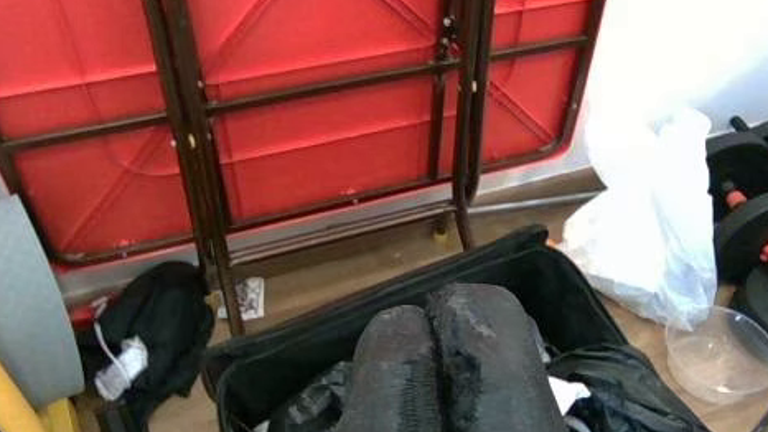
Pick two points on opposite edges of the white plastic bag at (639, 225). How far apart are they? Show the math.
True span ≈ 30.9 cm
Endpoints: (639, 122), (639, 314)
Span in pixels = 314 - 122 = 192 px
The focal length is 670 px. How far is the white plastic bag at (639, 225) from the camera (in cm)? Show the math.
Depth = focal length · true span / span in pixels = 670 · 30.9 / 192 = 107.8 cm
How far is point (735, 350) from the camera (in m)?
1.04
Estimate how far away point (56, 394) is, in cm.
79.3
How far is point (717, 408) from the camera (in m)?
0.99
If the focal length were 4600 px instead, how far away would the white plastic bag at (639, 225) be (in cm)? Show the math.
Depth = focal length · true span / span in pixels = 4600 · 30.9 / 192 = 740.3 cm
